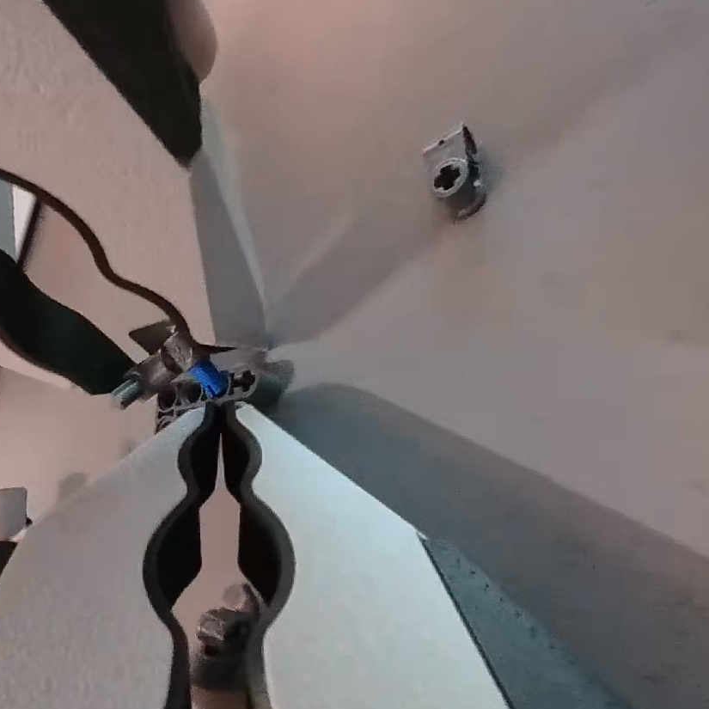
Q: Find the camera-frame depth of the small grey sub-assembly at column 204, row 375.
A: 14.6 cm
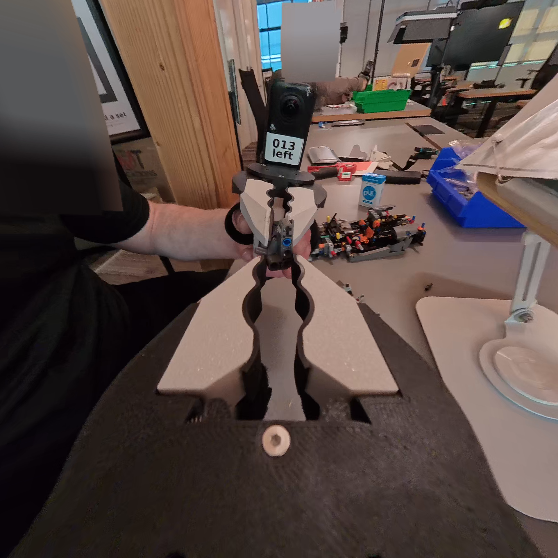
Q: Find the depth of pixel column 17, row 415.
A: 20.1 cm
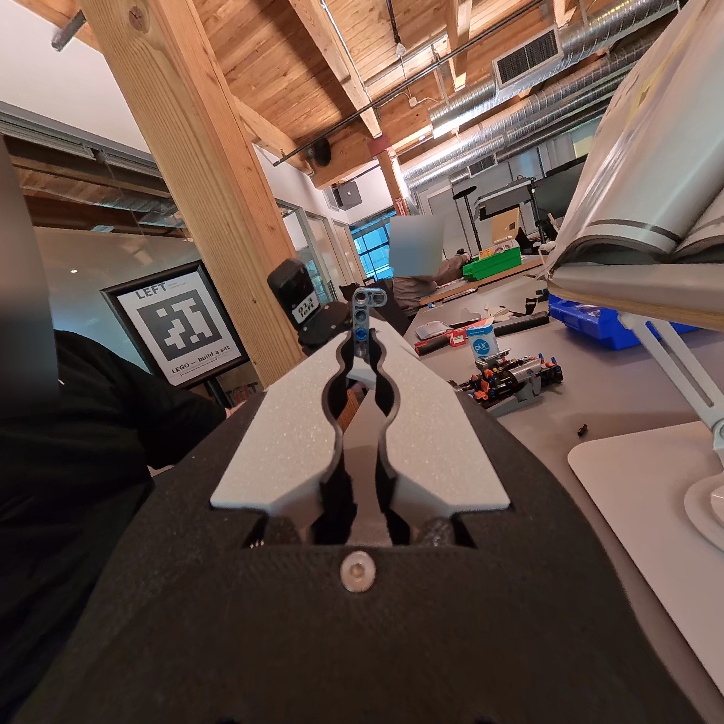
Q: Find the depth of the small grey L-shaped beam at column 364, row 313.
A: 13.8 cm
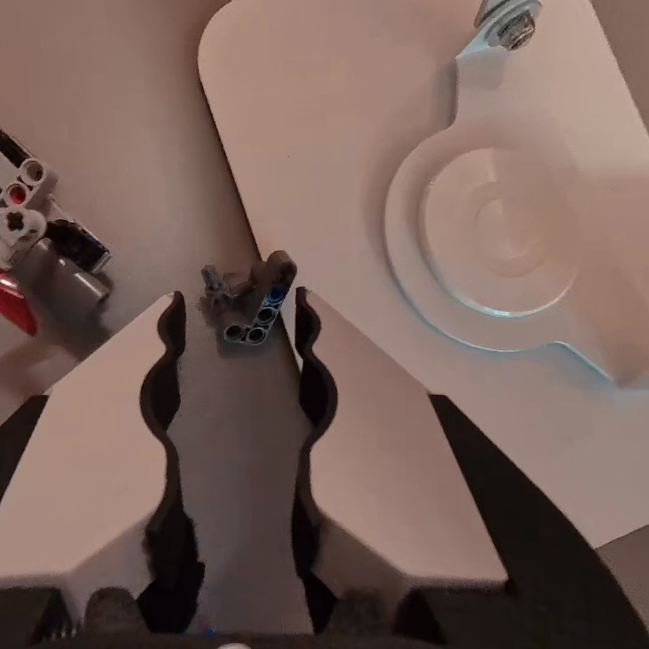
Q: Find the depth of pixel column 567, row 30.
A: 22.1 cm
